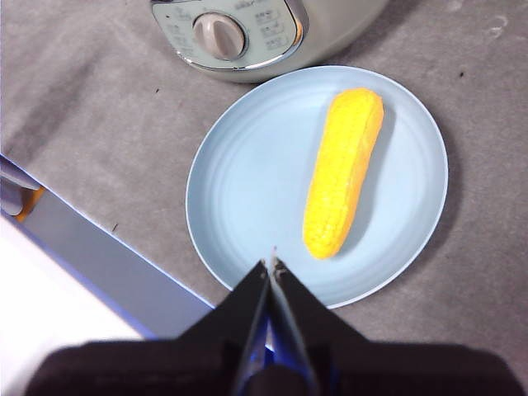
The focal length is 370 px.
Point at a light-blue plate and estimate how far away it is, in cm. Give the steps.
Location: (238, 182)
Edges: (194, 159), (443, 207)
Size in pixels = √((443 - 194)² + (207 - 159)²) = 254 px
Real size ≈ 20.0 cm
Distance from the camera = focal length · real size / size in pixels = 370 · 20.0 / 254 = 29.1 cm
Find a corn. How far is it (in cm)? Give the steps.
Location: (343, 170)
Edges: (319, 258), (362, 87)
Size in pixels = √((362 - 319)² + (258 - 87)²) = 176 px
Real size ≈ 12.9 cm
Distance from the camera = focal length · real size / size in pixels = 370 · 12.9 / 176 = 27.1 cm
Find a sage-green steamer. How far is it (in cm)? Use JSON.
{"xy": [330, 21], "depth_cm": 28.7}
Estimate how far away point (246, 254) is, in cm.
29.2
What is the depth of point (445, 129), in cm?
28.3
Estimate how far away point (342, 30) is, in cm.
30.0
